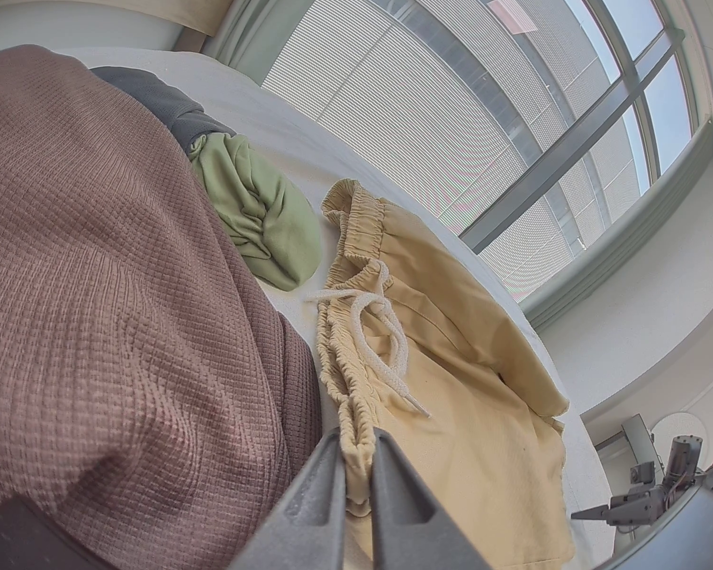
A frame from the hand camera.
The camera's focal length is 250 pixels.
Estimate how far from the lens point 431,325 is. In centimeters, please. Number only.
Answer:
20.4
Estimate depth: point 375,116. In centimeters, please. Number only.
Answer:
88.0
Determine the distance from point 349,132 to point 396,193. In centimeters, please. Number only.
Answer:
39.6
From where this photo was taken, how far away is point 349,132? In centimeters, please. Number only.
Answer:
92.1
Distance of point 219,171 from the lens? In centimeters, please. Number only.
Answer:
13.6
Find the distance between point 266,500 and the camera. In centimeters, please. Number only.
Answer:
6.2
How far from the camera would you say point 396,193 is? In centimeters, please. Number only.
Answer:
76.7
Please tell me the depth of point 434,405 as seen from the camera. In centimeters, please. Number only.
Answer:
16.0
